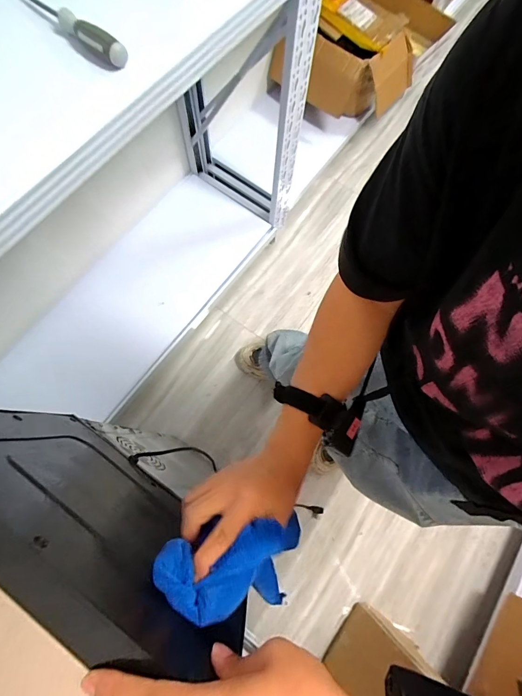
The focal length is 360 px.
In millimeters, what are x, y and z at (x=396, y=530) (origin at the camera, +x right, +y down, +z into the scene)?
(444, 592, 1170)

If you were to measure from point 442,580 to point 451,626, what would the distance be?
121mm

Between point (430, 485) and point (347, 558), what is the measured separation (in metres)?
0.743

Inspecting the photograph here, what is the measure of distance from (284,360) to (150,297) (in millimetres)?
603

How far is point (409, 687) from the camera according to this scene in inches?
9.61

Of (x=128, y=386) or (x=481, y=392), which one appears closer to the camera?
(x=481, y=392)

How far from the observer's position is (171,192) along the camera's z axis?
1256 millimetres

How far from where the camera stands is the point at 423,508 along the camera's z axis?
2.159ft

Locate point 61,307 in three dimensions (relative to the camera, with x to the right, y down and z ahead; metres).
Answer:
(-0.606, -0.125, 1.092)

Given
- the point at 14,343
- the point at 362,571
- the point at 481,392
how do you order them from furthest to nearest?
the point at 362,571, the point at 14,343, the point at 481,392

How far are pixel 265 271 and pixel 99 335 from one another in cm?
64.5

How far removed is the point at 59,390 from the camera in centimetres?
109.8

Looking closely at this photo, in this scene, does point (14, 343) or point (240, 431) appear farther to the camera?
point (240, 431)

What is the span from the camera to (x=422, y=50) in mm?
1471

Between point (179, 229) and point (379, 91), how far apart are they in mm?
992

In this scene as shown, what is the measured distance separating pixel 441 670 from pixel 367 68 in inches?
77.39

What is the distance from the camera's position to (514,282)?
218 millimetres

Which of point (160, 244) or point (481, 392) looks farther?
point (160, 244)

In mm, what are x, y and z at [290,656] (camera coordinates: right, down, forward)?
(19, 192, 228)

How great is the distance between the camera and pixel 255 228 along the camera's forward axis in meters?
1.311

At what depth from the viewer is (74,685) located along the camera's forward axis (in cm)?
22.0

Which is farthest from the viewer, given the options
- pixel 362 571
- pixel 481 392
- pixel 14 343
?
pixel 362 571

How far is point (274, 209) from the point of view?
4.106ft
